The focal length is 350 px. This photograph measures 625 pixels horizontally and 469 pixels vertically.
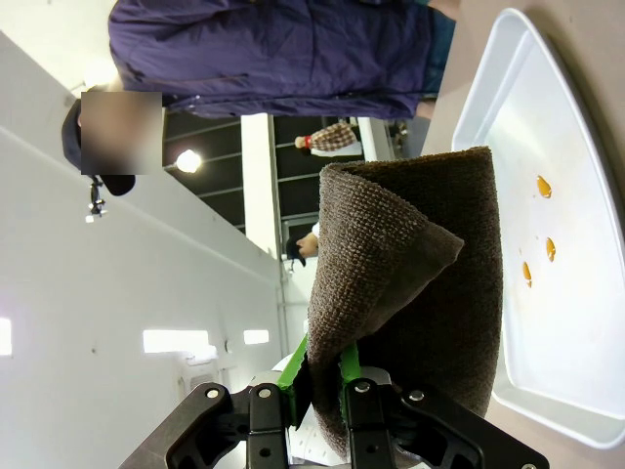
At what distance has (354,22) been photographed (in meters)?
0.550

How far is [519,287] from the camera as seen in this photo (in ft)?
1.175

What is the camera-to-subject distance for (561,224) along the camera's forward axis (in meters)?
0.256

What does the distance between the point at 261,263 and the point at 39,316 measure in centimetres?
402.7

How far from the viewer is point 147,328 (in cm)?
243.0

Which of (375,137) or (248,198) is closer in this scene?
(375,137)

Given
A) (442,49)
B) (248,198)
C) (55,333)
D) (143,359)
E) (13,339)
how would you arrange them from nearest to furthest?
1. (442,49)
2. (13,339)
3. (55,333)
4. (143,359)
5. (248,198)

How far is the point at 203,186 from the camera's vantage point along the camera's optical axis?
19.149ft

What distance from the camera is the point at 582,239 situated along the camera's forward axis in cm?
22.5

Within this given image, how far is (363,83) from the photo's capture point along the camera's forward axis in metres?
0.664

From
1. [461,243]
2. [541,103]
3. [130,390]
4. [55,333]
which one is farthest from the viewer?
[130,390]

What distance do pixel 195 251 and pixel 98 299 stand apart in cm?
151.1

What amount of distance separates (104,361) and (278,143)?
202.53 inches

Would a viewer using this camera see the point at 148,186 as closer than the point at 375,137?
No

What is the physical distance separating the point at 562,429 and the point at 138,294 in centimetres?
266.2

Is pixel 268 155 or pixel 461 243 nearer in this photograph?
pixel 461 243

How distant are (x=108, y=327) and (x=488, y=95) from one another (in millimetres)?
2368

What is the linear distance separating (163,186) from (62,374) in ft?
6.327

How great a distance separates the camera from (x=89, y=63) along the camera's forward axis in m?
2.369

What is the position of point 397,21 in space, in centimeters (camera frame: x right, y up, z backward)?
(15.3, 39.4, -54.4)

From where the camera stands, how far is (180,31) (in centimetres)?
56.7

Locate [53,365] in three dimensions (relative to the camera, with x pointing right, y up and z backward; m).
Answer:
(-1.393, -0.667, -1.471)

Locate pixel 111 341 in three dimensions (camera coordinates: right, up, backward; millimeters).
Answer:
(-1310, -651, -2013)
